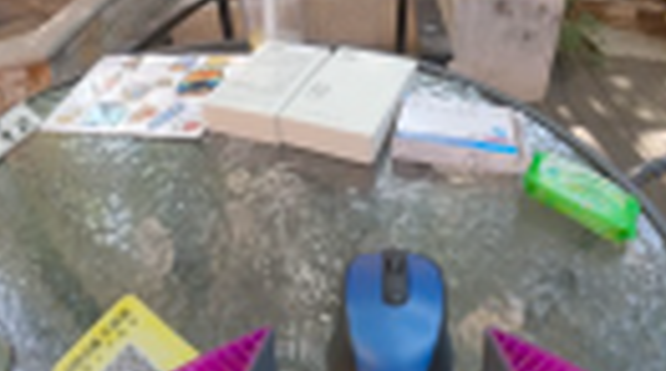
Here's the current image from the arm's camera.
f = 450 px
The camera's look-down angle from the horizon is 44°.
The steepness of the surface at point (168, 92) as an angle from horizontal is 0°.
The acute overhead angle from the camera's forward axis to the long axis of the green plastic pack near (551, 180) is 49°.
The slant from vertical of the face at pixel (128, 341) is 89°.
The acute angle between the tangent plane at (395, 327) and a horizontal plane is 6°.
